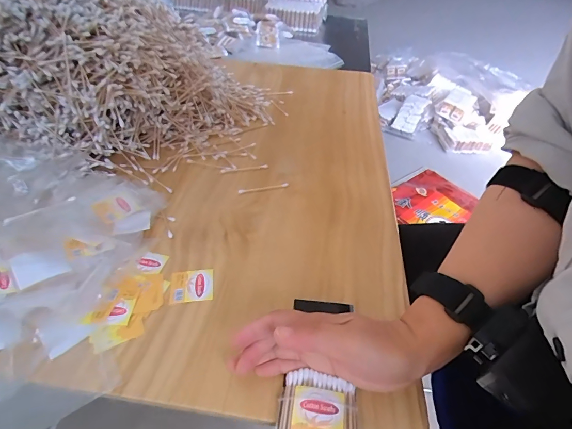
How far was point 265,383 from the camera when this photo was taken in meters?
0.28

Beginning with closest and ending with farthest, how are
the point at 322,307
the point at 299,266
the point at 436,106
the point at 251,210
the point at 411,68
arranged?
the point at 322,307 < the point at 299,266 < the point at 251,210 < the point at 436,106 < the point at 411,68

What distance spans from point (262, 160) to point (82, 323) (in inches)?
12.65

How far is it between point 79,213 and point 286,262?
0.25m

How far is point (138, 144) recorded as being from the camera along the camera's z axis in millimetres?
508

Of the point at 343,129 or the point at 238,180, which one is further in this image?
the point at 343,129

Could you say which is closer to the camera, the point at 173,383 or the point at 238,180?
the point at 173,383

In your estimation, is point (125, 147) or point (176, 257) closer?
point (176, 257)

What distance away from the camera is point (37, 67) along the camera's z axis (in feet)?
1.36

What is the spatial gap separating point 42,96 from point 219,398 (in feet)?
1.40

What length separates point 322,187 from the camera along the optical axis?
0.48m

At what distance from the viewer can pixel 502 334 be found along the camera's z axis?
21.9 centimetres

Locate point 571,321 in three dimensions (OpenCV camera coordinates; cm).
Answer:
(15.0, 5.6, 17.3)

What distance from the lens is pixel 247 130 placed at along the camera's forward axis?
587mm

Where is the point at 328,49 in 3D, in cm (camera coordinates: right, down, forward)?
(13.6, -52.8, 105.5)

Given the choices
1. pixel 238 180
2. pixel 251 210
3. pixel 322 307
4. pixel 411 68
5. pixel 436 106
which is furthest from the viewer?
pixel 411 68

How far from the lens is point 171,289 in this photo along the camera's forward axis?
1.131ft

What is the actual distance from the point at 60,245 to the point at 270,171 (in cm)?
28.1

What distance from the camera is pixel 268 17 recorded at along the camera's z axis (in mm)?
1121

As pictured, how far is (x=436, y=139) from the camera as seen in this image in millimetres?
1593

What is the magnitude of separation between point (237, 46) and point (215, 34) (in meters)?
0.14

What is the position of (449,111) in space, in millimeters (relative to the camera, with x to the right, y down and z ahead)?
(752, -473, 1518)

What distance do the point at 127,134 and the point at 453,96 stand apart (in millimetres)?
1572
